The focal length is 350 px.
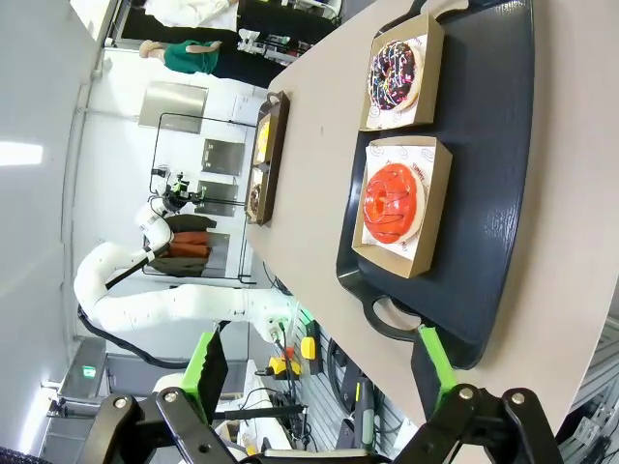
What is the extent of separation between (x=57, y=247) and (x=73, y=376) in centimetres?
161.1

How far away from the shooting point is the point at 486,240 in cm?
29.7

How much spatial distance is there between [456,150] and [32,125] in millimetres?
3481

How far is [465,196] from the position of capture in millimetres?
324

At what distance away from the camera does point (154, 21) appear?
3.548 metres

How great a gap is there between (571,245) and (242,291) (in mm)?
1012

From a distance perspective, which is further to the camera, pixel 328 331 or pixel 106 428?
pixel 328 331

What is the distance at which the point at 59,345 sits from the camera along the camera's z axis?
3487mm

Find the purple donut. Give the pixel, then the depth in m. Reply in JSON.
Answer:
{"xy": [396, 73], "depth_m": 0.378}

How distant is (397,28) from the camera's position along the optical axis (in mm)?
396

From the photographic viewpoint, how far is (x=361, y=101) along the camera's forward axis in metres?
0.551

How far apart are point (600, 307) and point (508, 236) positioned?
0.350 feet

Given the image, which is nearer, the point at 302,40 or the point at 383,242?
the point at 383,242

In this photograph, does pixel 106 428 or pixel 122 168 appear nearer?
pixel 106 428

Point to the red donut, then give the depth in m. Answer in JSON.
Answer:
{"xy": [392, 202], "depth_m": 0.385}

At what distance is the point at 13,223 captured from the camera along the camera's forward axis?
7.554ft

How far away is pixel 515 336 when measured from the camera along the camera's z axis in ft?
0.839

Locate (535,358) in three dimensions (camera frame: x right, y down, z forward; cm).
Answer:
(18.4, 9.7, 23.4)

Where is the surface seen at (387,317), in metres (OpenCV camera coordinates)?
(0.095, 0.096, 0.417)
